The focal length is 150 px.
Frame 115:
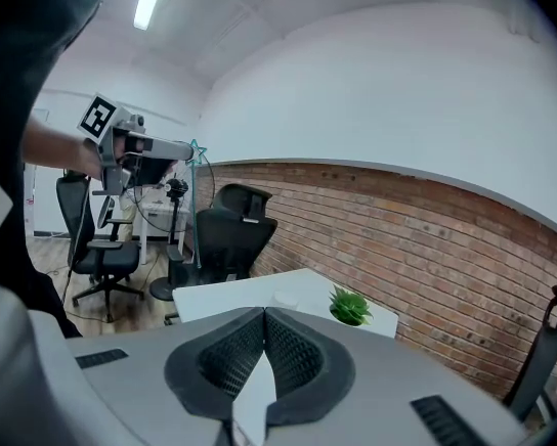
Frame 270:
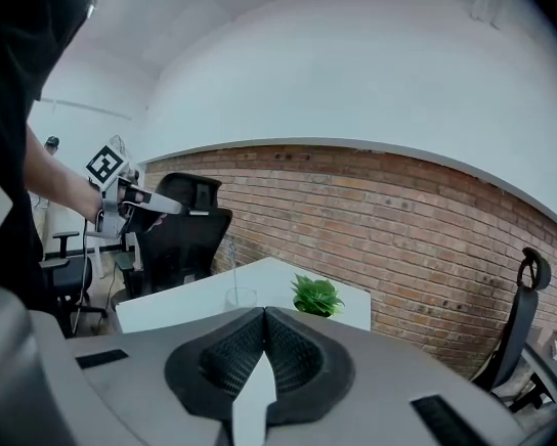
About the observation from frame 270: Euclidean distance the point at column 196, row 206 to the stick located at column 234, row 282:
368 mm
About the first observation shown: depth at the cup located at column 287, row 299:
415 mm
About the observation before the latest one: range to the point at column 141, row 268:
1469 mm
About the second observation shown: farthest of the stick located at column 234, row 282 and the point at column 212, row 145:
the point at column 212, row 145
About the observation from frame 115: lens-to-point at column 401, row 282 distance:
647 mm
